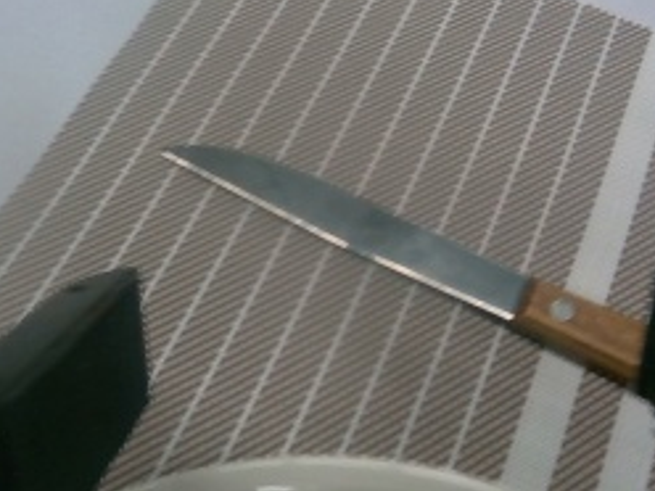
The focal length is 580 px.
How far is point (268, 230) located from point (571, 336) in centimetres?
8.4

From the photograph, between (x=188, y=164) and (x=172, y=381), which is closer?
(x=172, y=381)

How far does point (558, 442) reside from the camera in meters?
0.140

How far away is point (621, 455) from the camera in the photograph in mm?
139

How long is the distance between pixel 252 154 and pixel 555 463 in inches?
4.59

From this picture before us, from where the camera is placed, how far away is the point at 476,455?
139 mm

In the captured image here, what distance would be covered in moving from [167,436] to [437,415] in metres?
0.067

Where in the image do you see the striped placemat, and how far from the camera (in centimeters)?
(376, 75), 18.2 centimeters

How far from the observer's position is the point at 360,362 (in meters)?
0.148

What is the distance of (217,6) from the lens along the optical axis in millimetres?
192

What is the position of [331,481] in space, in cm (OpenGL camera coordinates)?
(0.1, -4.3, -10.4)

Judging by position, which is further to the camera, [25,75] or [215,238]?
[25,75]

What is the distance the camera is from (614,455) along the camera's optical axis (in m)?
0.139

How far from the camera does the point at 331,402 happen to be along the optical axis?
14.4 centimetres

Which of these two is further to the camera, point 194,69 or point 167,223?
point 194,69

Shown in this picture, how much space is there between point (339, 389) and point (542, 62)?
0.401 feet

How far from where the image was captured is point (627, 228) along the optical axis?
6.37 inches

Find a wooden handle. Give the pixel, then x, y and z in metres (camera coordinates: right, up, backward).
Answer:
[587,331], at (0.065, -0.021, -0.140)

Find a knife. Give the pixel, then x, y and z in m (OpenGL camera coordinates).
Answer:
(402, 254), at (0.021, -0.003, -0.158)

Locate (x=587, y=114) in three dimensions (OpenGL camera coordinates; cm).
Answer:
(8.0, 4.0, -17.6)
